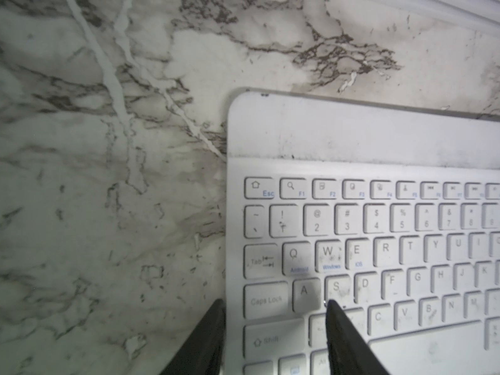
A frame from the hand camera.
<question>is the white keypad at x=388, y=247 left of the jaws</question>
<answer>Nope.</answer>
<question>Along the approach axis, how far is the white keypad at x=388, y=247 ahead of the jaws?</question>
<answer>2.0 centimetres or so.</answer>
